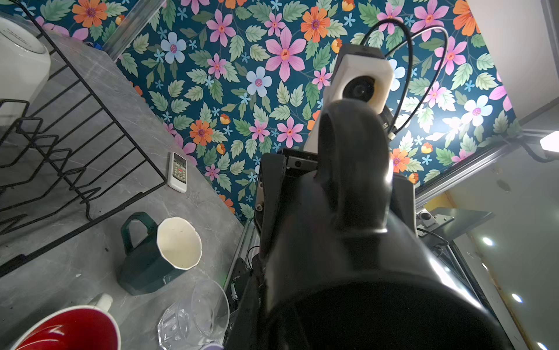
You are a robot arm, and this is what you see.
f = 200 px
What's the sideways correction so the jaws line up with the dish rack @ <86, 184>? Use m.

Left 0.321 m.

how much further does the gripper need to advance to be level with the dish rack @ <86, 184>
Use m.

Roughly 0.250 m.

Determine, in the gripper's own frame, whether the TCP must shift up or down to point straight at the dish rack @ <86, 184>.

Down.

